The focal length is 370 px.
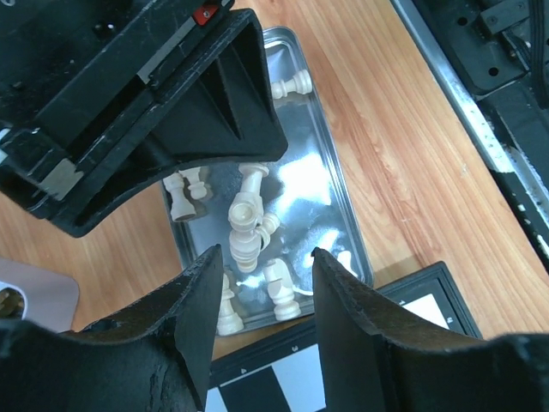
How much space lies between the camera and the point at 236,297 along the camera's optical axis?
0.251m

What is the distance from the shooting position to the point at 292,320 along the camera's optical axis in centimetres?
24.3

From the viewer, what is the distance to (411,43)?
25.9 centimetres

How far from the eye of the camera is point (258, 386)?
228mm

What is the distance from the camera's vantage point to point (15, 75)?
0.100m

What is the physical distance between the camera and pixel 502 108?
0.249m

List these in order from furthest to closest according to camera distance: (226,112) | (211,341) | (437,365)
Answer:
1. (226,112)
2. (211,341)
3. (437,365)

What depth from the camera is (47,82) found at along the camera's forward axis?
0.099 metres

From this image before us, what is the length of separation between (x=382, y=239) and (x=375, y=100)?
9.5cm

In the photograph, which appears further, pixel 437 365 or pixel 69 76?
pixel 69 76

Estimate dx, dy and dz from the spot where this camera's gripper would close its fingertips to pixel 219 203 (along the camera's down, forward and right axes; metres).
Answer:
(-0.020, 0.113, -0.036)

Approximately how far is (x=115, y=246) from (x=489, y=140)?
271mm

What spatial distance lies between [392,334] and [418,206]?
7.71 inches

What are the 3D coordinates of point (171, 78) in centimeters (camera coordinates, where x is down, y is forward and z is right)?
(-4.2, 12.2, -3.4)

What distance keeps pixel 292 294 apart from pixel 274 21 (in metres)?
0.195

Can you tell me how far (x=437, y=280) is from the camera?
0.731 feet

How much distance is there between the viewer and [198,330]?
0.097 meters

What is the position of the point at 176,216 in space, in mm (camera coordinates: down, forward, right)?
(7, 249, -66)

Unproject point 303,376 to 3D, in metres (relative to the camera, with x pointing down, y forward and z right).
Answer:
(0.104, 0.225, 0.018)

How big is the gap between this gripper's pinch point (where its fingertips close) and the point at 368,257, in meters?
0.110

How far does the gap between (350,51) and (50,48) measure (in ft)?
0.693

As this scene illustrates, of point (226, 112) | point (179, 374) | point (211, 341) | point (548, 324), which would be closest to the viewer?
point (179, 374)

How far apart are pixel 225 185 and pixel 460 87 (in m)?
0.175

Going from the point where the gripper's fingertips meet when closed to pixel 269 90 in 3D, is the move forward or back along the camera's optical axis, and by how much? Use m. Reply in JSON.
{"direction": "forward", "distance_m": 0.021}

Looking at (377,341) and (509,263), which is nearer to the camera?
(377,341)

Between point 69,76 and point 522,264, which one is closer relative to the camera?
point 69,76

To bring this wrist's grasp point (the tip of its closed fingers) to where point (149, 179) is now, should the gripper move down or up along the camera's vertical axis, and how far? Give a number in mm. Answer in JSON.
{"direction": "up", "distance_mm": 28}
